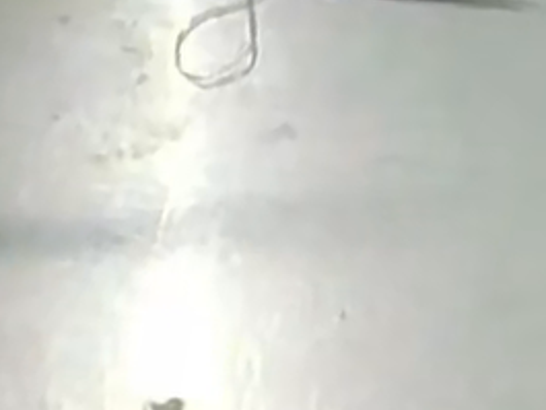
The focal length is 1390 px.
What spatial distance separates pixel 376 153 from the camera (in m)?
0.42

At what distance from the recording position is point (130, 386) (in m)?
0.37

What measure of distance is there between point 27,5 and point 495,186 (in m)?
0.16

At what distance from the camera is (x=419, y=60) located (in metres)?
0.44

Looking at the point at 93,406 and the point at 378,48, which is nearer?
the point at 93,406

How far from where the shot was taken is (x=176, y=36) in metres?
0.44

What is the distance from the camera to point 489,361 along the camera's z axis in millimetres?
379

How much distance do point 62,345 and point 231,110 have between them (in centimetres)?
9.5

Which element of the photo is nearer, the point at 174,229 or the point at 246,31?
the point at 174,229

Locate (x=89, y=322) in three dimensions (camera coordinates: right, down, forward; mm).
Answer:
(-49, 32, 376)

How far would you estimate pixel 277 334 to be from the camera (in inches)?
14.95

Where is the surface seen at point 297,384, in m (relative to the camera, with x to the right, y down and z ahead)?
(0.006, 0.047, 0.372)

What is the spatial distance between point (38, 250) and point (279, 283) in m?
0.07

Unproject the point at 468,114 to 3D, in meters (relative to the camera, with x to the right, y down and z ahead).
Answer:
(0.060, -0.028, 0.431)

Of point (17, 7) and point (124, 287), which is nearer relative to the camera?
point (124, 287)

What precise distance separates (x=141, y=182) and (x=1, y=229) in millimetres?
43

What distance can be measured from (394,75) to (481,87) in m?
0.03

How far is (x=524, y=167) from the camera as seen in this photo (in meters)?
0.42

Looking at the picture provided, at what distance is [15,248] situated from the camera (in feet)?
1.27

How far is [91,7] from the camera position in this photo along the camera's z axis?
443 mm

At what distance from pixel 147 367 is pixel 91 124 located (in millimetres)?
83
